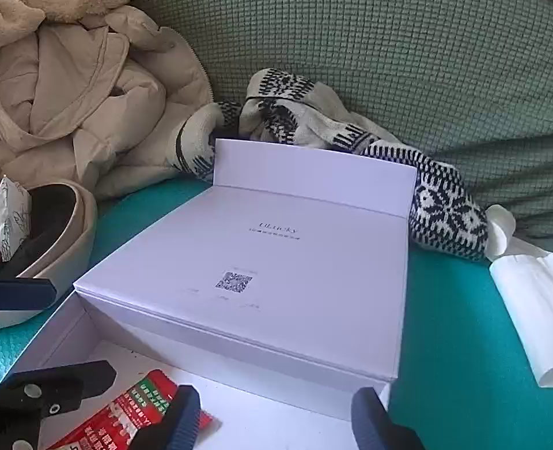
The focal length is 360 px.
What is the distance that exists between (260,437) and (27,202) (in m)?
0.340

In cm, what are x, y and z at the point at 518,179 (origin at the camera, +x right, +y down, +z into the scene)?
(31.5, -7.8, 38.9)

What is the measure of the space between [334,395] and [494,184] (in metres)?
0.376

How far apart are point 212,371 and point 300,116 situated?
0.970 ft

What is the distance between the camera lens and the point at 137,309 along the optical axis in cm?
20.8

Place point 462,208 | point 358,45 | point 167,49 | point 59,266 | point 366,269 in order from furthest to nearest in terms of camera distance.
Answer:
point 167,49, point 358,45, point 462,208, point 59,266, point 366,269

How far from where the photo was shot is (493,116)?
0.362 metres

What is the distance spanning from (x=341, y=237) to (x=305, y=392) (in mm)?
146

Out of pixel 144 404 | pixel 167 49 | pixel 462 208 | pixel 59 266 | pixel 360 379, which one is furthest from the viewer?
pixel 167 49

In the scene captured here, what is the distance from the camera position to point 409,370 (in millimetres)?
233

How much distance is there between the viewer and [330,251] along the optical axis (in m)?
0.277

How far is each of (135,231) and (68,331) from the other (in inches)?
6.79

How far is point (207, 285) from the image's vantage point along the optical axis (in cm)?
22.8

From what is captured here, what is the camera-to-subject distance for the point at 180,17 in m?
0.444

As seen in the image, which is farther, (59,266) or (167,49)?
(167,49)

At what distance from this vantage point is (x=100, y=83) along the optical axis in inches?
17.00

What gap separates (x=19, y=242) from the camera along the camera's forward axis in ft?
1.000

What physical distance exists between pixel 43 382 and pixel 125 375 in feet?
0.439

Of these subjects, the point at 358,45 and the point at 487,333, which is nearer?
the point at 487,333

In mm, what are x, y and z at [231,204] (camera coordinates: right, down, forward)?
(-46, -21, 361)

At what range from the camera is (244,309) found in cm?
20.7

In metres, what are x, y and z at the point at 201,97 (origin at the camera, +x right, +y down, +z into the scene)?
(-0.107, -0.190, 0.490)

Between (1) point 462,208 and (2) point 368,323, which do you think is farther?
(1) point 462,208
